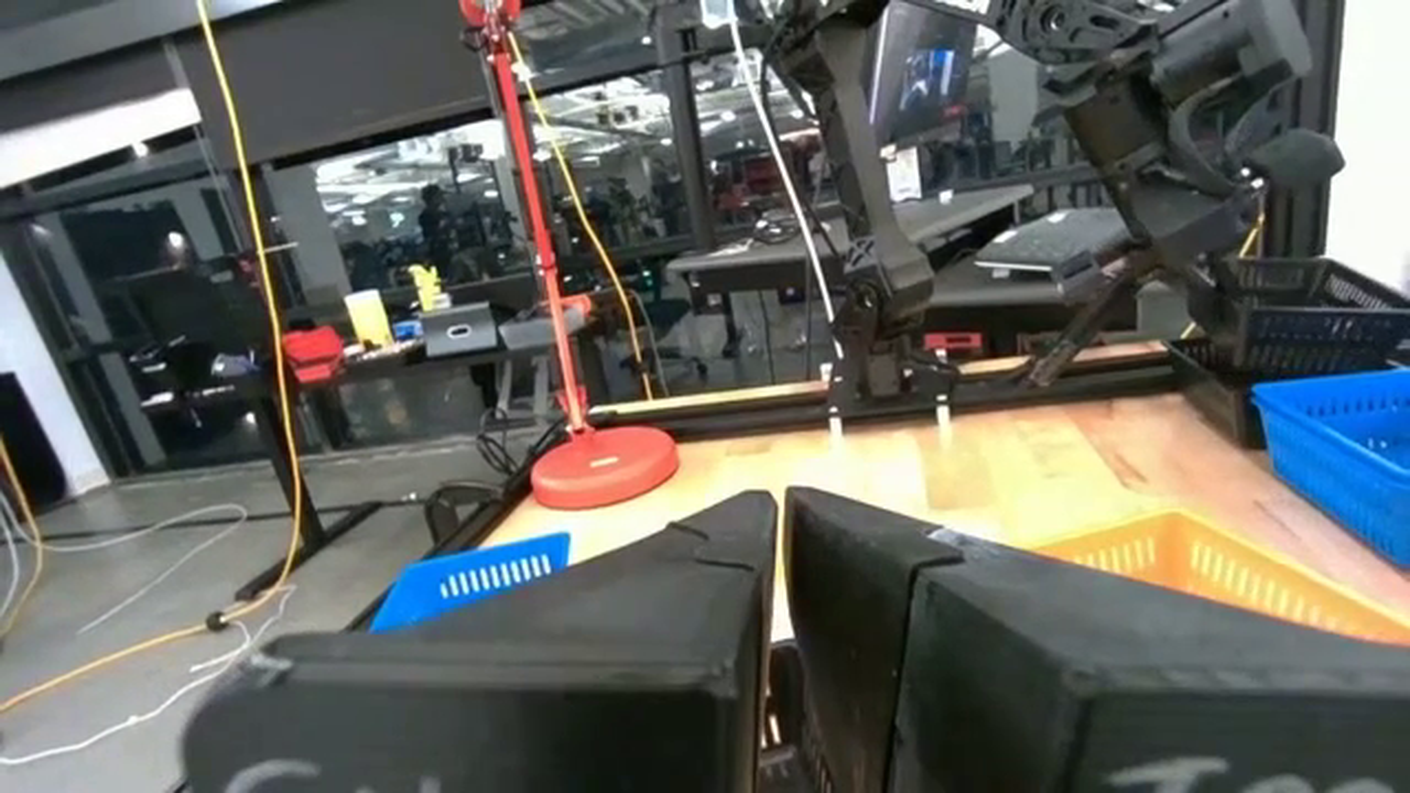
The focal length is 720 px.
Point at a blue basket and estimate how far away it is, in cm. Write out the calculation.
Pixel: (443, 582)
Endpoints: (383, 604), (569, 542)
Size in the image = sqrt((569 - 383)^2 + (604 - 542)^2) = 196 px
Actual size: about 12.0 cm
Distance = focal length * actual size / size in the image = 720 * 12.0 / 196 = 44.1 cm
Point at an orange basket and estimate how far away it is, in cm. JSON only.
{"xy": [1162, 549], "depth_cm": 37.6}
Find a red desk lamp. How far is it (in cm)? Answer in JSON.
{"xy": [609, 465], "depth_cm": 67.8}
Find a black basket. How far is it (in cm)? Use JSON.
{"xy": [1325, 320], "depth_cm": 51.6}
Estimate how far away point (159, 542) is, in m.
2.841
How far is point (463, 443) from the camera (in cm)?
338.4
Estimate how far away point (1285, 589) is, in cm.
31.7
